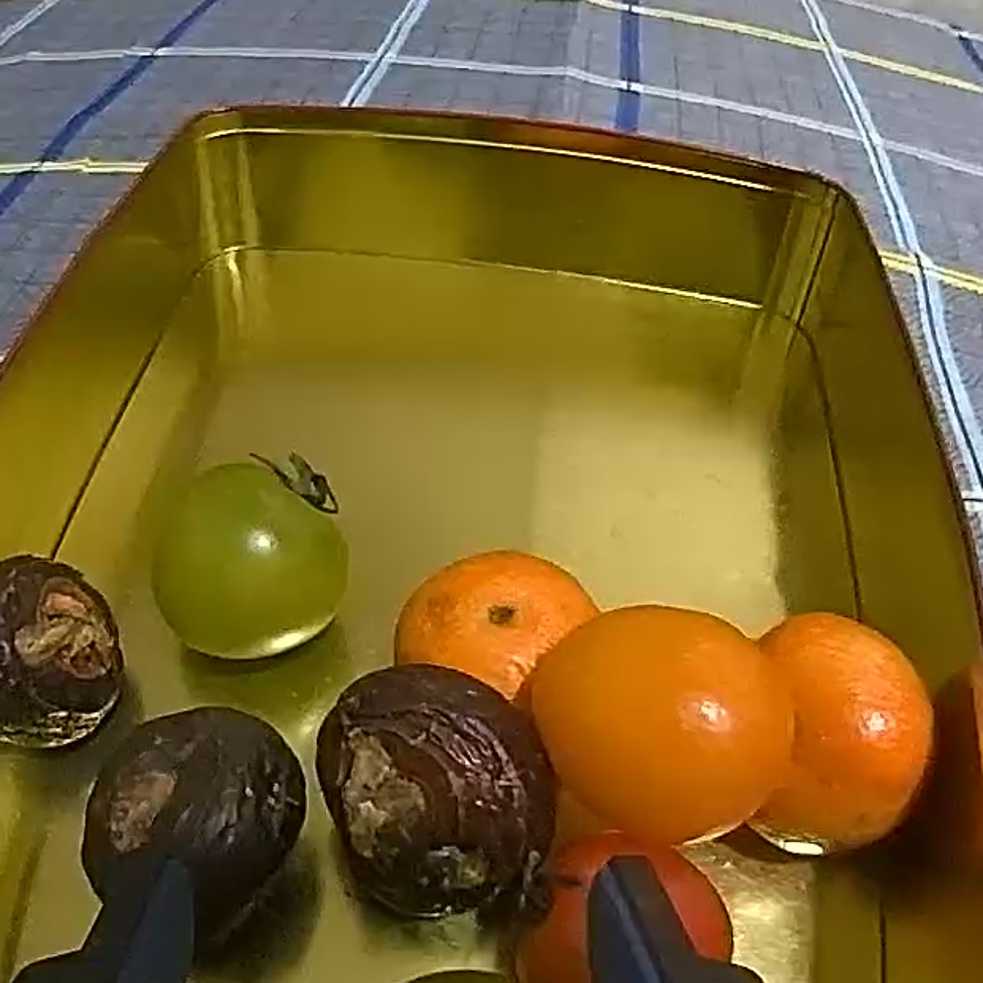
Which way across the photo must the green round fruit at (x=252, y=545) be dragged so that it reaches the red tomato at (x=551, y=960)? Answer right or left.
Right
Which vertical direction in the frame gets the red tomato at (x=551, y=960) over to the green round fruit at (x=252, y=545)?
Up
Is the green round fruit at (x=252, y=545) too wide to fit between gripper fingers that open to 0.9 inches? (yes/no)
Yes
